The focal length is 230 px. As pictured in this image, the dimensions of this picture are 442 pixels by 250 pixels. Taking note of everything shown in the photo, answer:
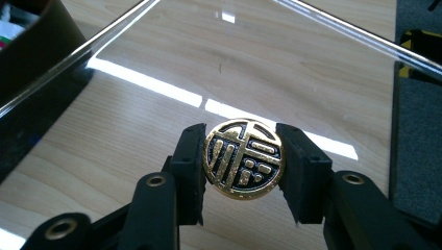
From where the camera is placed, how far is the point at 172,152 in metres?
0.168

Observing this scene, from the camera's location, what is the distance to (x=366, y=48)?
218 mm

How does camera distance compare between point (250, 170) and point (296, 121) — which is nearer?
point (250, 170)

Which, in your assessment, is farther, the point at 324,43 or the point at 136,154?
the point at 324,43

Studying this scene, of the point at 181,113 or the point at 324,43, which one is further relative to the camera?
the point at 324,43

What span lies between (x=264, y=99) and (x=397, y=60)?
0.443 feet

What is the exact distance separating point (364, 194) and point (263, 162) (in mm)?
35

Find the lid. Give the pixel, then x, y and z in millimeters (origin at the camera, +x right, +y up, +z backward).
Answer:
[260, 63], at (37, 57, -209)

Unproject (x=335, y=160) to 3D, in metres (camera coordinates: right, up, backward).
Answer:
(0.084, -0.026, -0.165)

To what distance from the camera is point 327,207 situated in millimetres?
71

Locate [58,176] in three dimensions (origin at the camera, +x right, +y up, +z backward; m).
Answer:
(-0.115, -0.037, -0.159)

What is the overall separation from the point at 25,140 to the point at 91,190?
0.062 metres

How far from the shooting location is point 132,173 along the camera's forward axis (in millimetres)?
161

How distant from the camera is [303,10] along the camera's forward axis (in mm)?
243

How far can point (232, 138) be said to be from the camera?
0.093m

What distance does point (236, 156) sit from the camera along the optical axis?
89mm

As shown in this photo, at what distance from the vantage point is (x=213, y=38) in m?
0.224

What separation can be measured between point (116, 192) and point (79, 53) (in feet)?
0.380
